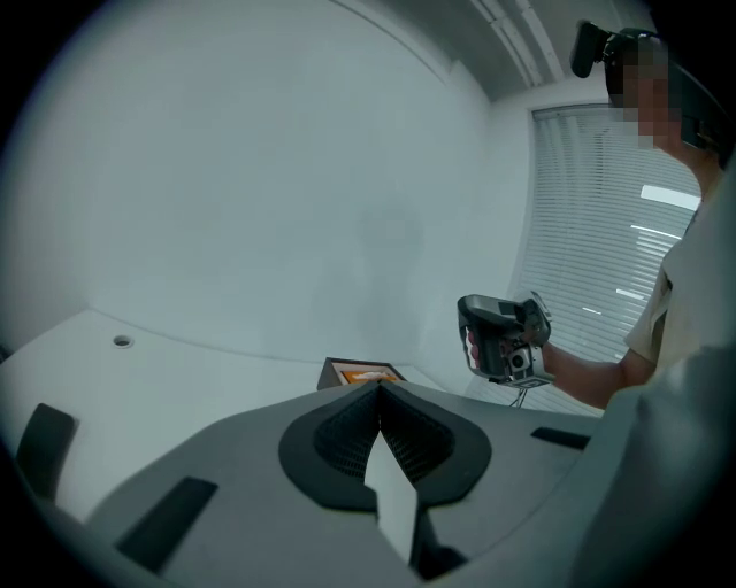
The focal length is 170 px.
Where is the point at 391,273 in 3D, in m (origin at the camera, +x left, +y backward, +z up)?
(-0.074, -0.585, 0.070)

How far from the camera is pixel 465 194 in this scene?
64.3cm

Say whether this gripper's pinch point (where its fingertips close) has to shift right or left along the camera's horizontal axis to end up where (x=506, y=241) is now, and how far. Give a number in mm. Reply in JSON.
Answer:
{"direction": "right", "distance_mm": 525}

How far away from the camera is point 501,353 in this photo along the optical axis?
20.8cm

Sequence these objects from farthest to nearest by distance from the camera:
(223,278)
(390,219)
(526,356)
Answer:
(390,219), (223,278), (526,356)

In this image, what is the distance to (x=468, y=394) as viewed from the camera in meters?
0.55

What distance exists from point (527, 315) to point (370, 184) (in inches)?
20.06

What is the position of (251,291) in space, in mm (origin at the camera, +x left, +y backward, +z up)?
(329, -427, 9)

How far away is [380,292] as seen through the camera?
1.927 ft

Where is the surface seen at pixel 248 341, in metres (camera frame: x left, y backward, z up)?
(0.365, -0.453, -0.143)

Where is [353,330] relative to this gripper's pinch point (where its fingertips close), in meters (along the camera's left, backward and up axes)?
(0.065, -0.484, -0.072)

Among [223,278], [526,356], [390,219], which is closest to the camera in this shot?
[526,356]

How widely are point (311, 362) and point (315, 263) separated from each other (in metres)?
0.34

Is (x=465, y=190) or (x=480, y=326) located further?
(x=465, y=190)

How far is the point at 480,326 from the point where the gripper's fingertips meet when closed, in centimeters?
17.0

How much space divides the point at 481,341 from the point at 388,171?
54.0cm

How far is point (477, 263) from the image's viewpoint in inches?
25.33

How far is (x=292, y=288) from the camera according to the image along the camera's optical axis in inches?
18.41

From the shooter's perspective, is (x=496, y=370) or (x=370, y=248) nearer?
(x=496, y=370)

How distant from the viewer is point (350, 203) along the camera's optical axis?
470mm

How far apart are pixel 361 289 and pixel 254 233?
35.2 cm

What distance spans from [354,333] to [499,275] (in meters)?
0.59

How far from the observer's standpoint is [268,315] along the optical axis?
45.9 centimetres

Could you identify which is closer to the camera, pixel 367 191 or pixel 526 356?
pixel 526 356

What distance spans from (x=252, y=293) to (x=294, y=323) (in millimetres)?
151

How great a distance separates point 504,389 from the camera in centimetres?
46.3

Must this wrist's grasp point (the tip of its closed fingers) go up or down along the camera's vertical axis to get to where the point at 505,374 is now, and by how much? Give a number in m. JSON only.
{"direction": "down", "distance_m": 0.063}
